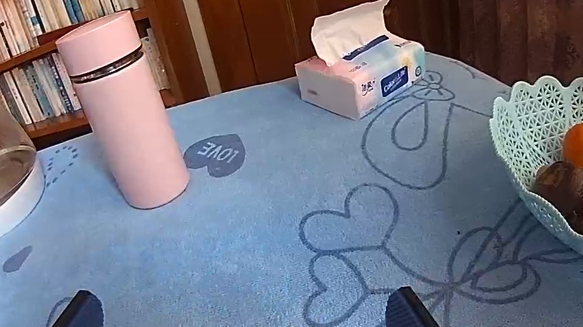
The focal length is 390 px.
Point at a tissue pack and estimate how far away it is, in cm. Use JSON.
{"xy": [366, 77], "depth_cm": 36.4}
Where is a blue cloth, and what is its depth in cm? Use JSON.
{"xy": [242, 294], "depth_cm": 23.8}
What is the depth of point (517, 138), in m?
0.254
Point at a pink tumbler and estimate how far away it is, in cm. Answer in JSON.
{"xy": [105, 60], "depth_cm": 26.2}
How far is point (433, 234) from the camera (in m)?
0.237
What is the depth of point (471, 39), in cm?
85.3
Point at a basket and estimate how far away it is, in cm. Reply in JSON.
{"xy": [528, 122], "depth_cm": 26.1}
